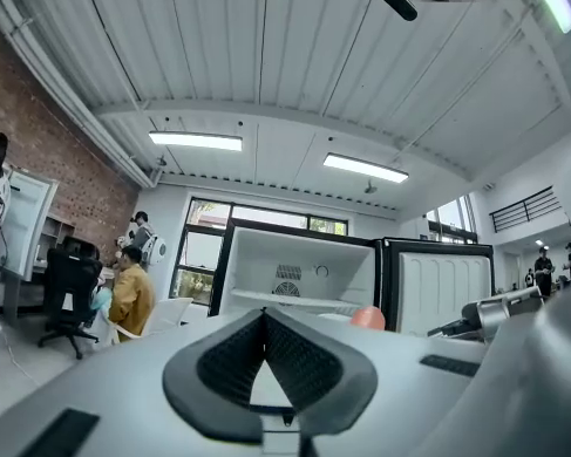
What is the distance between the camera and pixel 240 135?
7.190ft

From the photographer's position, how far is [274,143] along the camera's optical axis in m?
2.338

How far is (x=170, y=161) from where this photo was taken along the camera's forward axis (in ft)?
8.994

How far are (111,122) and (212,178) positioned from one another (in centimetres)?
208.0

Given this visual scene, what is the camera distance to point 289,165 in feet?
9.263

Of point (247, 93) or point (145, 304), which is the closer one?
point (145, 304)

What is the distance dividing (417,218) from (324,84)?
4.279 metres

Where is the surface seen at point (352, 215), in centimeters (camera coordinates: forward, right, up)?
(388.2, 149.0, 29.3)

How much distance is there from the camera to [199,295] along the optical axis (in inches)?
120.48

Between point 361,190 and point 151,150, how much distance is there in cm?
398.9

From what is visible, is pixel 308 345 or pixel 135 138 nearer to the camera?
pixel 308 345

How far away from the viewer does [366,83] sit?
1369 mm

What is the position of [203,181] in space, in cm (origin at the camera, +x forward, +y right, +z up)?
(329.1, -166.2, 97.8)

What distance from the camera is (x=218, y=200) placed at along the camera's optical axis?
11.527 feet

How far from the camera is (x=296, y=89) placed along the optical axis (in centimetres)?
152.3

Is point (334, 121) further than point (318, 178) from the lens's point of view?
No

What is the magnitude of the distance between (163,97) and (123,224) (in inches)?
102.16

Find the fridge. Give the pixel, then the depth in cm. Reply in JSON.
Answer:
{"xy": [294, 270], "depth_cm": 62.3}
